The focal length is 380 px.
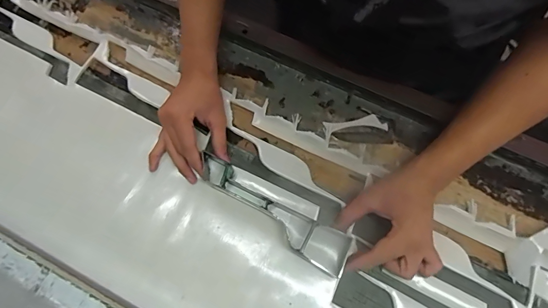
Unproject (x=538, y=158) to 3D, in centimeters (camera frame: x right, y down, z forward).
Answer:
(33.2, 0.6, 47.1)

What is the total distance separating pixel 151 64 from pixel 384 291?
0.44m

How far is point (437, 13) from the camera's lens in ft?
1.03

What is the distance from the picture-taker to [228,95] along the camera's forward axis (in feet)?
1.76

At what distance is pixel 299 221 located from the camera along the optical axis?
472mm

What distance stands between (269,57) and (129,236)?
0.31m

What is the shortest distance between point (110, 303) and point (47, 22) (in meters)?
0.47

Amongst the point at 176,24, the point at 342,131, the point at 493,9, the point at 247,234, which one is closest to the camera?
the point at 493,9

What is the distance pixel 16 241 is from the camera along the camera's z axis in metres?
0.41

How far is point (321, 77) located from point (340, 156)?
0.12m

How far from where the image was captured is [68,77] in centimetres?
55.3

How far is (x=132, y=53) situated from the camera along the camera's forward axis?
22.05 inches

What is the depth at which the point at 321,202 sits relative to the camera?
0.48 meters

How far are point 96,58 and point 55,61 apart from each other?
0.196ft

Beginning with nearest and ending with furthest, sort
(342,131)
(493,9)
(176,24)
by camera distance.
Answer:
(493,9)
(342,131)
(176,24)

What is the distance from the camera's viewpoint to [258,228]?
46.8 centimetres

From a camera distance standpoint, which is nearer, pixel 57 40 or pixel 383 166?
pixel 383 166

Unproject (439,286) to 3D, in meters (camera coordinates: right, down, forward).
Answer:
(0.195, 0.156, 0.443)

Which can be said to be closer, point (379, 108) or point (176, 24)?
point (379, 108)

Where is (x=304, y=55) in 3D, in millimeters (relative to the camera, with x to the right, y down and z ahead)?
(44, -142, 544)

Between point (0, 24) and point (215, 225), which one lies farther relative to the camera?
point (0, 24)

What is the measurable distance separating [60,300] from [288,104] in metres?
0.36

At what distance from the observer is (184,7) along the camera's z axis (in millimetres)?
477
